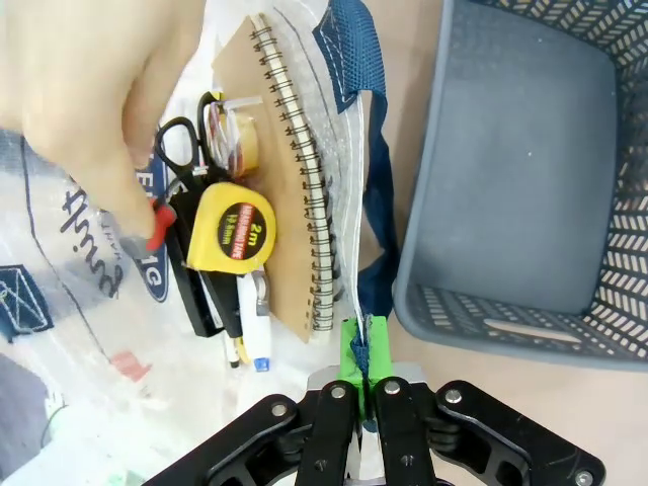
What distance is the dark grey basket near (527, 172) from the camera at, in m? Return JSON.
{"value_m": 0.332}
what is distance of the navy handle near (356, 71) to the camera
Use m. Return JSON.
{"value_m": 0.120}
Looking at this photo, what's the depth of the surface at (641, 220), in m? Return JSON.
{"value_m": 0.273}
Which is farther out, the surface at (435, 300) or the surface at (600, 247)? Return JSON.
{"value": "surface at (600, 247)"}
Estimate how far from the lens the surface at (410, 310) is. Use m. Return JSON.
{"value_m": 0.206}
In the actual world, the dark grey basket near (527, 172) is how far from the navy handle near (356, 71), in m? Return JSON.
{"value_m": 0.290}
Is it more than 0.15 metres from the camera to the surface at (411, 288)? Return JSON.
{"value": true}
